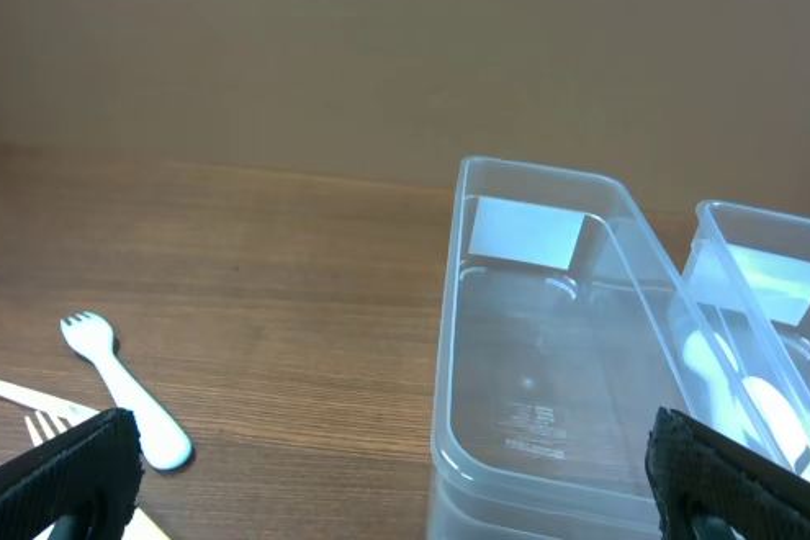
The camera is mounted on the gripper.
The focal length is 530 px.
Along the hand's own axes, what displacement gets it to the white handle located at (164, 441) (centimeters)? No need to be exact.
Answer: 12 to the left, 14 down, 14 forward
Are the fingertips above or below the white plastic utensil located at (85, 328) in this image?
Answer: Below.
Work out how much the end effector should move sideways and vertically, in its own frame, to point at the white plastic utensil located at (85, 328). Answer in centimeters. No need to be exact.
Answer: 21 to the left, 13 down
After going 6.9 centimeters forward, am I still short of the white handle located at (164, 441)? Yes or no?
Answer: Yes.
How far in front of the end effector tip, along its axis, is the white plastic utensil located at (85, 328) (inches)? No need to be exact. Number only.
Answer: 9
